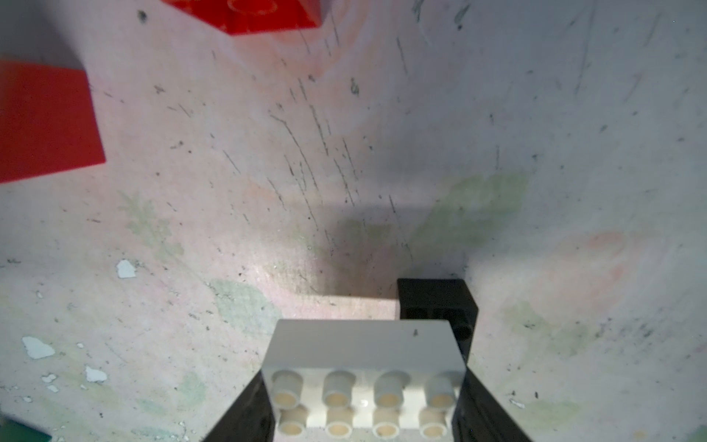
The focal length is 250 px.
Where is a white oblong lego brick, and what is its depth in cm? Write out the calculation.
Pixel: (285, 392)
Edge pixels: (283, 409), (289, 371)
Span in pixels = √((289 - 283)² + (409 - 371)²) = 38 px
Real span ≈ 1.1 cm
Distance = focal length × real span / span in pixels = 250 × 1.1 / 38 = 7.2 cm
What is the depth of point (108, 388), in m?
0.167
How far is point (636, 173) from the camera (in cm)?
9.5
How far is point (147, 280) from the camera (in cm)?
12.9
